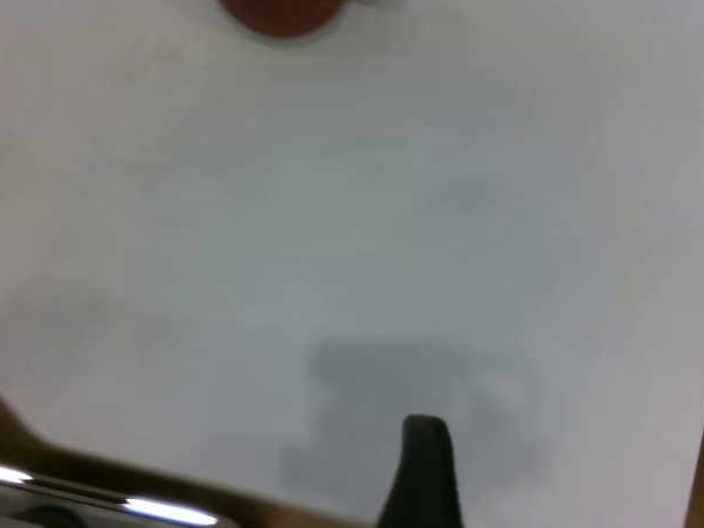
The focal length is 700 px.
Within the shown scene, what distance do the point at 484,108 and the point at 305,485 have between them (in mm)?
277

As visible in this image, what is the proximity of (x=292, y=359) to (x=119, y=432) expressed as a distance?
11.4 centimetres

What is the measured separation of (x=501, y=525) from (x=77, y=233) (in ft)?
1.07

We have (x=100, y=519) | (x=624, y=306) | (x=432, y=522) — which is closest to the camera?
(x=432, y=522)

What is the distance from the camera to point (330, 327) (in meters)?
0.46

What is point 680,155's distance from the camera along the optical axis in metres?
0.50

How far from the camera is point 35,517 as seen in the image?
0.41 m

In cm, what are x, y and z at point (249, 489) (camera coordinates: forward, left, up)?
(43.8, 6.4, -14.0)

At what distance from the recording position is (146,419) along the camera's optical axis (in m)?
0.44

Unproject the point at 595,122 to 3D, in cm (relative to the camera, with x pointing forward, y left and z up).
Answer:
(49.2, -16.8, 9.8)

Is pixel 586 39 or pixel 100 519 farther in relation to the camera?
pixel 586 39

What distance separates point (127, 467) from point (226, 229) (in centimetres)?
15.9

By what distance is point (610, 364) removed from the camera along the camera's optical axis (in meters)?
0.47

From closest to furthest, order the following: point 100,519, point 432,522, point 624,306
1. point 432,522
2. point 100,519
3. point 624,306

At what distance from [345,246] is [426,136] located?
0.307 ft

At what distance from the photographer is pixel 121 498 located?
0.42 meters

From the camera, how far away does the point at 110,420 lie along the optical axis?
43.3 cm

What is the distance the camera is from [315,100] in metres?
0.47

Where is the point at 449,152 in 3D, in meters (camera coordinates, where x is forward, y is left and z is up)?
(0.478, -0.066, 0.076)

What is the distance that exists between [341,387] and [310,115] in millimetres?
181

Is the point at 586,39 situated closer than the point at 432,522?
No

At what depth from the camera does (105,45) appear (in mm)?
462

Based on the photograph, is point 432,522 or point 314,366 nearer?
point 432,522
